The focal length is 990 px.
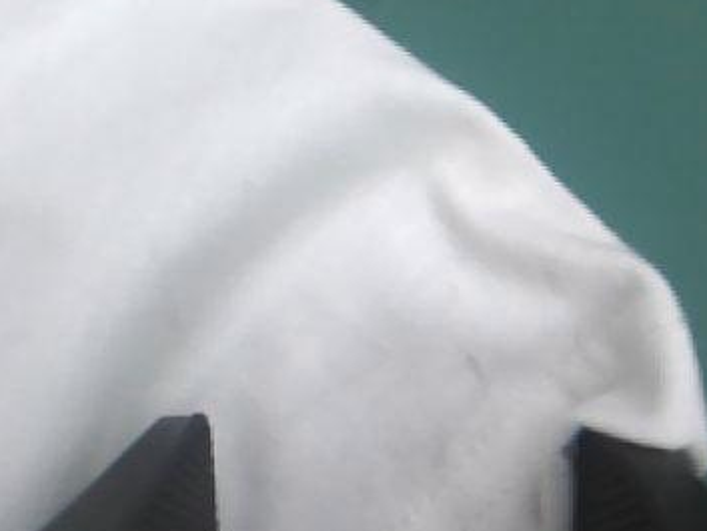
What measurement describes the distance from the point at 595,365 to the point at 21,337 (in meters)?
0.072

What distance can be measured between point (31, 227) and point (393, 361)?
50 millimetres

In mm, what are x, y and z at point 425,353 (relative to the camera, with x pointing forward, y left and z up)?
(122, -9, -11)

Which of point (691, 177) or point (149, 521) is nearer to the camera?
point (149, 521)

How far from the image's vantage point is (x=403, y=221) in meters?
0.123

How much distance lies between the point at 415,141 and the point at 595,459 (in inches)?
1.76

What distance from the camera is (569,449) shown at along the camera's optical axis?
0.121 metres

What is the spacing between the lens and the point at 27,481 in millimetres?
126

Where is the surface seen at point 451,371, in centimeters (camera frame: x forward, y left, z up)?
(12.1, -1.2, -1.3)

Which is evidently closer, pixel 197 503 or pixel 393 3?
pixel 197 503

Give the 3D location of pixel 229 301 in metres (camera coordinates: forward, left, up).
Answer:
(0.123, 0.015, -0.004)

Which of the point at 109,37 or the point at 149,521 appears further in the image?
the point at 109,37

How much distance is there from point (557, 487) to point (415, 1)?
0.070m

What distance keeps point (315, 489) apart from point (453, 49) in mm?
63

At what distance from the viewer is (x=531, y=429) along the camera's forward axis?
11.8cm

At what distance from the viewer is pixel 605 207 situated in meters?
0.135

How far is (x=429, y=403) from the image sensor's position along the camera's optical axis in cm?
12.1

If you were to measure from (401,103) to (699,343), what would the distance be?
2.01 inches

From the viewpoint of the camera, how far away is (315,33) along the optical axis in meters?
0.132

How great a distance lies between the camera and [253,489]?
12.1cm

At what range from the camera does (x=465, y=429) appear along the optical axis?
12.0 cm
